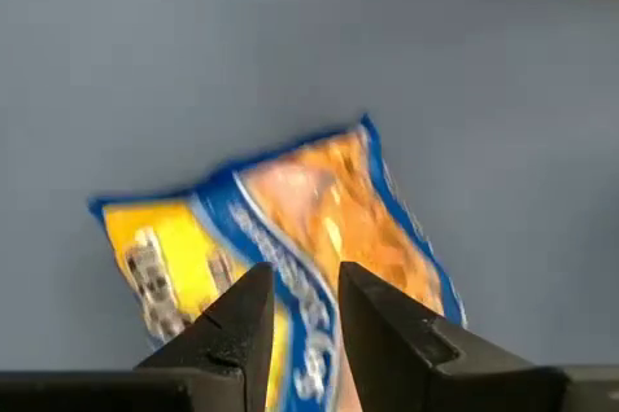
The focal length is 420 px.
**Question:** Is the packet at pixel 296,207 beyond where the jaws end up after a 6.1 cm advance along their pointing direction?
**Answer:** No

